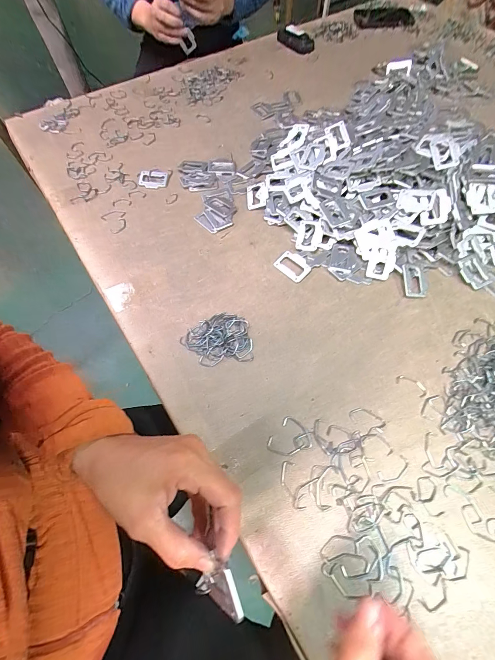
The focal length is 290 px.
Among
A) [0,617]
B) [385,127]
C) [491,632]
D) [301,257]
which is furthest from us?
[385,127]

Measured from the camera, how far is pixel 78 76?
1.487 meters

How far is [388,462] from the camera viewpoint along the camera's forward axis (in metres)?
0.327

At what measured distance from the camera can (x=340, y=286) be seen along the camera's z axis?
434mm

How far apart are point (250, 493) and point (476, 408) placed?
28.9 centimetres

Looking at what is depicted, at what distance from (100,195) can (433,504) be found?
0.661 meters

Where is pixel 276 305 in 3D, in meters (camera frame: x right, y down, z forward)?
(0.041, -0.035, 0.418)

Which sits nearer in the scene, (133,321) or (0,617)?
(0,617)

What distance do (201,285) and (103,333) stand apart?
3.732ft

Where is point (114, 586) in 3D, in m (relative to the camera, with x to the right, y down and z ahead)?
(-0.132, 0.254, 0.286)

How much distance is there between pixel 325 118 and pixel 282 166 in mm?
186

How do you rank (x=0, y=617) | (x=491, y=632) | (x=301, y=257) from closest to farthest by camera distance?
(x=0, y=617), (x=491, y=632), (x=301, y=257)

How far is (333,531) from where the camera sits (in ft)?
0.984

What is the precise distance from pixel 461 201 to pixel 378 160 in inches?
5.58

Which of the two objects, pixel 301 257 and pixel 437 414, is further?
pixel 301 257

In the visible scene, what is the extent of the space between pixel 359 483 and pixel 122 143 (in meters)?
0.711

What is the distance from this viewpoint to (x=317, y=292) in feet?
1.403

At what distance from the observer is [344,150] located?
0.501 m

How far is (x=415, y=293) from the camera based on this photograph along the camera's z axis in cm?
42.5

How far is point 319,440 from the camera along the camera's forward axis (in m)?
0.337

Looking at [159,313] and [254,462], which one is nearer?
[254,462]

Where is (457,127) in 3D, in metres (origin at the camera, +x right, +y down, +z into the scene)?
(0.388, -0.374, 0.534)

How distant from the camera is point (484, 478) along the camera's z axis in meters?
0.321
